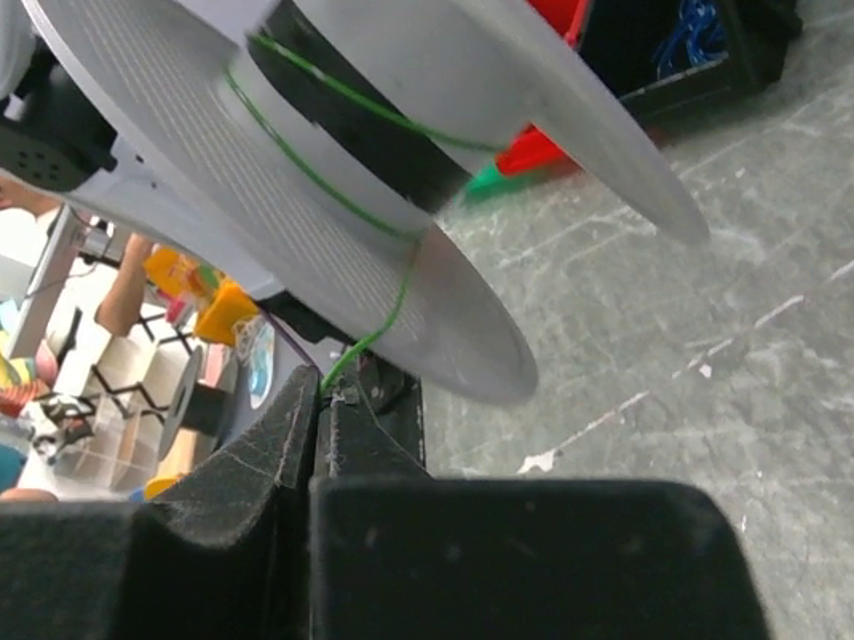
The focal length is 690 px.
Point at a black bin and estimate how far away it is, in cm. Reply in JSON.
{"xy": [639, 32], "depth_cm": 50.7}
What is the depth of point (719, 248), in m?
0.414
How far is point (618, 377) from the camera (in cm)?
44.2
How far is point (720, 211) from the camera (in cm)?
42.4
